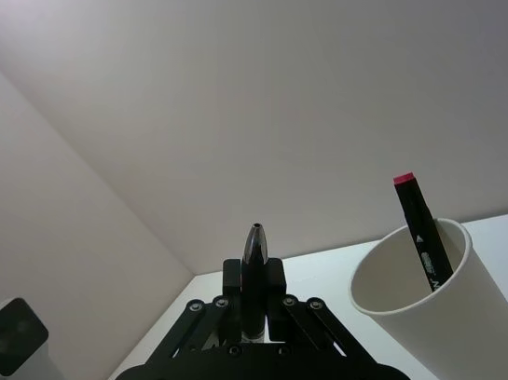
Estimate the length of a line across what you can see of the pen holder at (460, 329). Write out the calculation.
True size ~ 6.9 cm
Opposite edges: (419, 360), (490, 277)
Apparent size = sqrt((490 - 419)**2 + (360 - 277)**2) = 109 px
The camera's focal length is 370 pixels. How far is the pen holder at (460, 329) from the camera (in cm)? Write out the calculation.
Distance = focal length * true size / apparent size = 370 * 6.9 / 109 = 23.4 cm
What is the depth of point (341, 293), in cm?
47.9
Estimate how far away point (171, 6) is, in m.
0.471
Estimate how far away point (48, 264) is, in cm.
84.7
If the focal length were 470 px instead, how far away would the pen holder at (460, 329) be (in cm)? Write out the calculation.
Distance = focal length * true size / apparent size = 470 * 6.9 / 109 = 29.8 cm
